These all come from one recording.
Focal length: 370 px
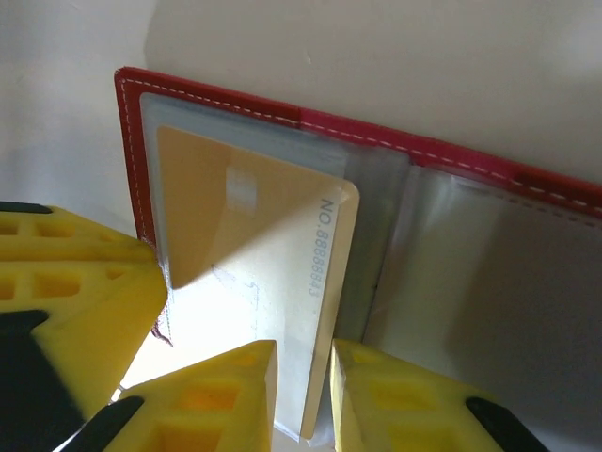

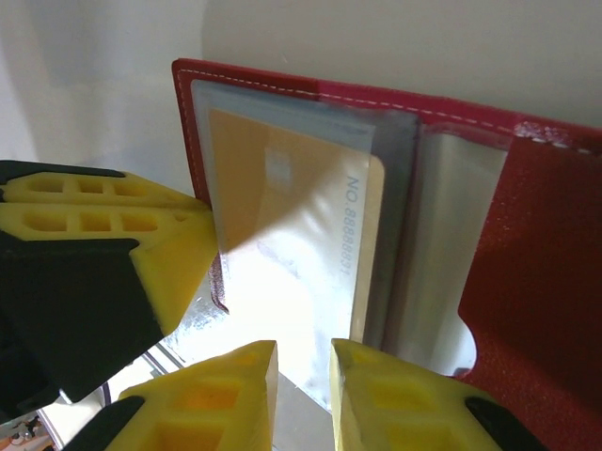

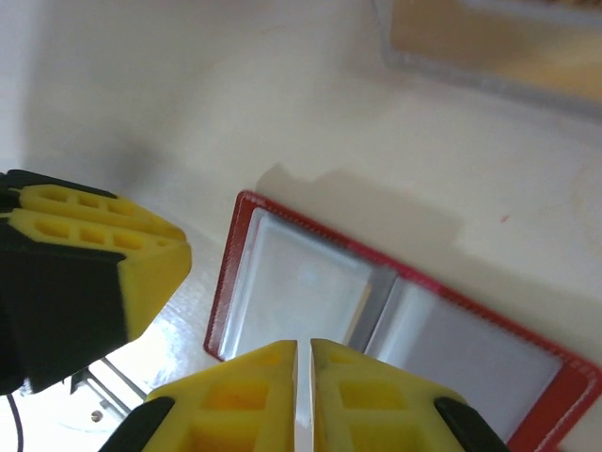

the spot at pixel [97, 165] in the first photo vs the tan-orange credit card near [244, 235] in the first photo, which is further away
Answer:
the spot at pixel [97, 165] in the first photo
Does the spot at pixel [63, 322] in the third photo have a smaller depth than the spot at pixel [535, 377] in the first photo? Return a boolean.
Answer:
false
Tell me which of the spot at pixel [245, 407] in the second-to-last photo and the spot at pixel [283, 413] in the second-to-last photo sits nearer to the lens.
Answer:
the spot at pixel [245, 407] in the second-to-last photo
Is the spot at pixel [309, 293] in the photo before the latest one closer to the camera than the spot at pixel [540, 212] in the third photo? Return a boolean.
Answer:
true
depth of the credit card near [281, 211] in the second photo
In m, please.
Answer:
0.09 metres
